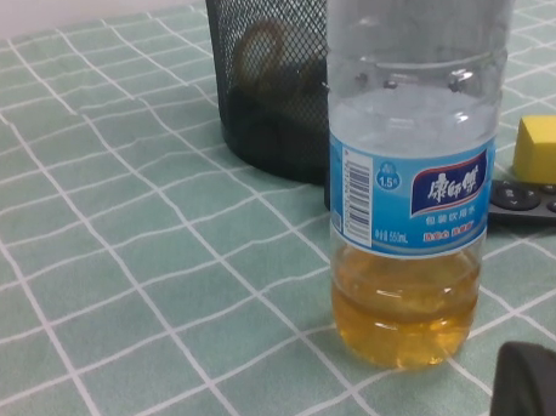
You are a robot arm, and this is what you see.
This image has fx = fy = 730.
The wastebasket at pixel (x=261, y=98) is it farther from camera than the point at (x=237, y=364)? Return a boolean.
true
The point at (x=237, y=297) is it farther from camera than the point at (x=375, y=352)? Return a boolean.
true
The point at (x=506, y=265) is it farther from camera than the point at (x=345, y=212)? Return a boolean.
true
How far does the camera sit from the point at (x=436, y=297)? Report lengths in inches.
About 11.5 in.
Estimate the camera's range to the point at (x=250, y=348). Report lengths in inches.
Around 12.9 in.
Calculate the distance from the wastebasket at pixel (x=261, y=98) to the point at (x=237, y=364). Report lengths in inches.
Somewhere around 7.2 in.
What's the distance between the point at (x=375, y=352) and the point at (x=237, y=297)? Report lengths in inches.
Roughly 3.2 in in a straight line.
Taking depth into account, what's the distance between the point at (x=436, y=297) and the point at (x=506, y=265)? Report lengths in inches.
About 3.8 in apart.
